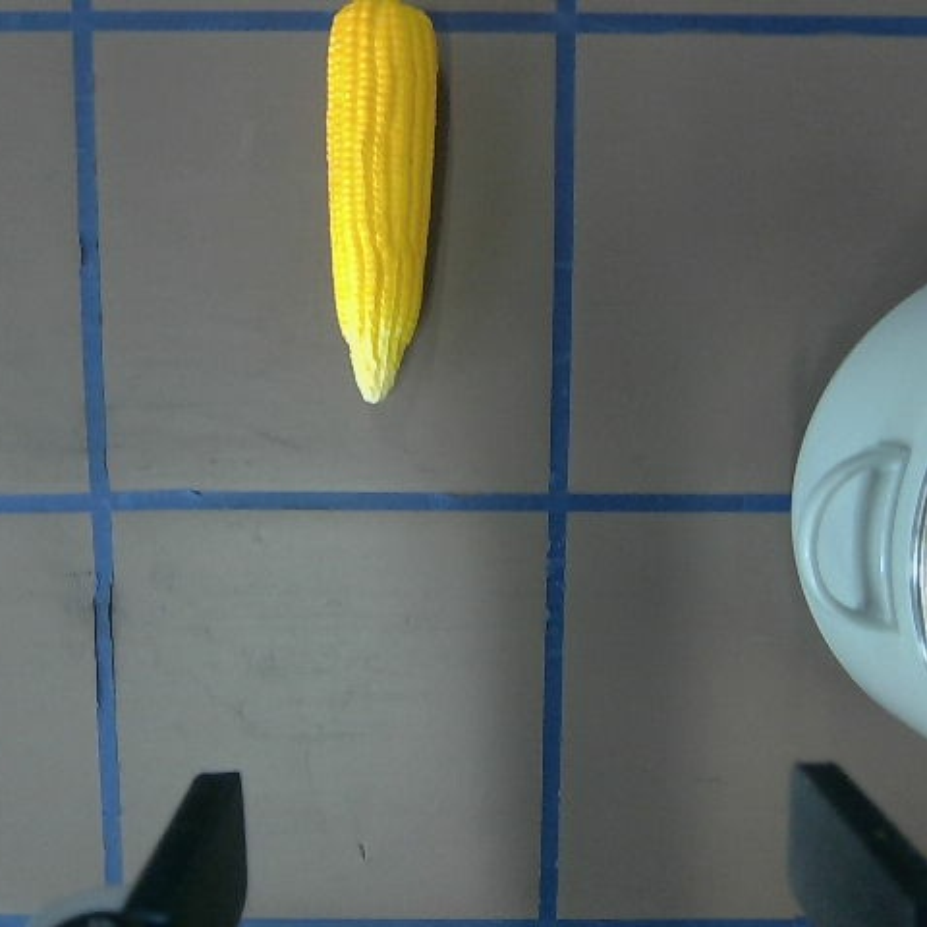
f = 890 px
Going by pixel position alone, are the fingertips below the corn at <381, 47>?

yes

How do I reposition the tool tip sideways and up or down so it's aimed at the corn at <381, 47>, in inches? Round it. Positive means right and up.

(-2, +9)

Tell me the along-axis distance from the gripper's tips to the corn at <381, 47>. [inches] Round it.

10

